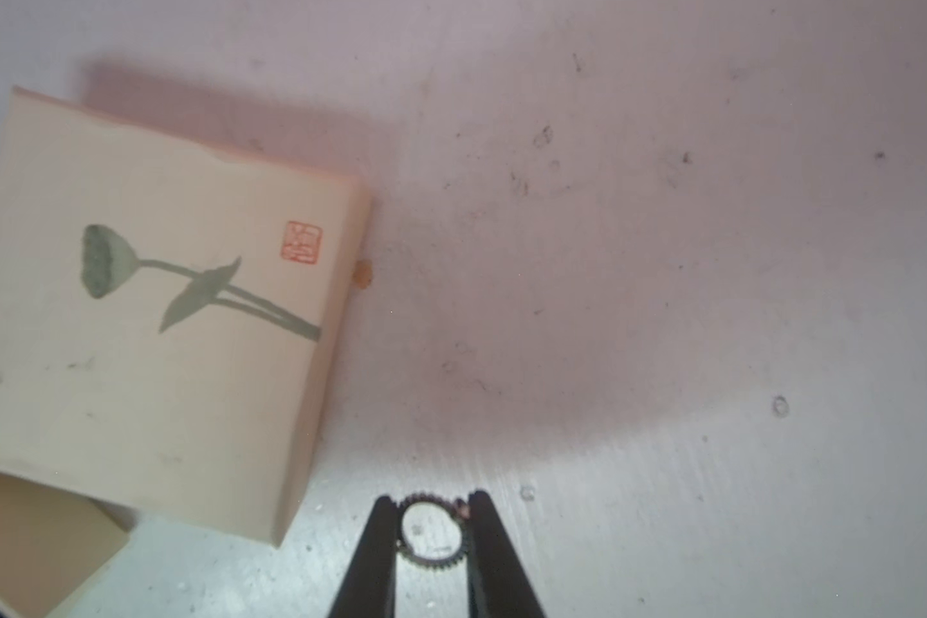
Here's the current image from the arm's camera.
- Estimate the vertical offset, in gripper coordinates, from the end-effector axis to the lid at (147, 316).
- 3.2 cm up.
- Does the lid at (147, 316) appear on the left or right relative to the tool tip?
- Left.
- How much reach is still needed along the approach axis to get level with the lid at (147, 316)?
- 2.7 cm.
